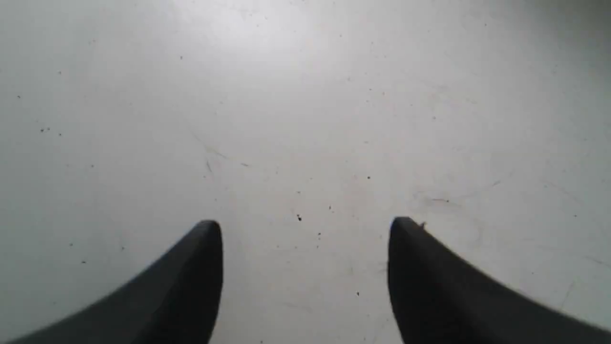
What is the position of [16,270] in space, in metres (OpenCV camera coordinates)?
(-0.135, 0.058, 0.205)

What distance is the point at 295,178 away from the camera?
22.5 cm

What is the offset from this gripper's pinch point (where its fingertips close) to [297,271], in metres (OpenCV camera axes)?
(-0.003, 0.034, 0.098)

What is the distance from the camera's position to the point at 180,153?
0.722 feet

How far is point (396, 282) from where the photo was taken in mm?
114

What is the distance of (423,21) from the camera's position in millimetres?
241

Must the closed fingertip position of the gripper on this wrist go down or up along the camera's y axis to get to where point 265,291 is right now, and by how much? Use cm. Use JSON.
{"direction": "down", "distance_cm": 4.3}

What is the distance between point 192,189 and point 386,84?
0.386 ft

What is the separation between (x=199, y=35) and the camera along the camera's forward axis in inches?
8.98

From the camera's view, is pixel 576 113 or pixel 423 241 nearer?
pixel 423 241

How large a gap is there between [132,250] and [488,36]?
0.222m

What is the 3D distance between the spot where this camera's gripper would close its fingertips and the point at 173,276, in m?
0.045

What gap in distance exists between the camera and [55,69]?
218mm

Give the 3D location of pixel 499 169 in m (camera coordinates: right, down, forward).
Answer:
(0.109, 0.013, 0.238)

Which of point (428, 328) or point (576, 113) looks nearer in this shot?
point (428, 328)

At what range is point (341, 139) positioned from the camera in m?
0.230

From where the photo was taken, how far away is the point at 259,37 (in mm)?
231

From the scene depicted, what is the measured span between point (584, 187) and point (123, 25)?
26.5 cm

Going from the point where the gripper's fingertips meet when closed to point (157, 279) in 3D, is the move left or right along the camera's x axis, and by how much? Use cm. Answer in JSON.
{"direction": "left", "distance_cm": 3.0}

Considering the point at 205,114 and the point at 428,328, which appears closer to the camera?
the point at 428,328

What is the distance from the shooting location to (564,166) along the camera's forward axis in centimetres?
24.2

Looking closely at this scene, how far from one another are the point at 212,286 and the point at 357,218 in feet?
0.432

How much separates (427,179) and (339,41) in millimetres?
89

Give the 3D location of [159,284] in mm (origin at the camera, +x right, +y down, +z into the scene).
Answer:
(-27, 26, 82)

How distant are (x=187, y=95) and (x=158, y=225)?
6.7cm
